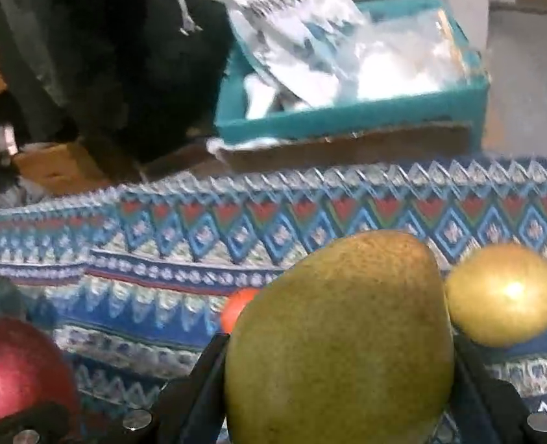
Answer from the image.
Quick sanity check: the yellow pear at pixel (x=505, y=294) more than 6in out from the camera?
Yes

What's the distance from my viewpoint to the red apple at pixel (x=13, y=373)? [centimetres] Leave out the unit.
12.6

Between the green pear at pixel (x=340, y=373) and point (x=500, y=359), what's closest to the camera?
green pear at pixel (x=340, y=373)

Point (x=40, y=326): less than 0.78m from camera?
Yes

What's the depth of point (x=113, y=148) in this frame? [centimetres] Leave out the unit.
93.2

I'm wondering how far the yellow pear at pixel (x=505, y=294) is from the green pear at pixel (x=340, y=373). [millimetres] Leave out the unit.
177

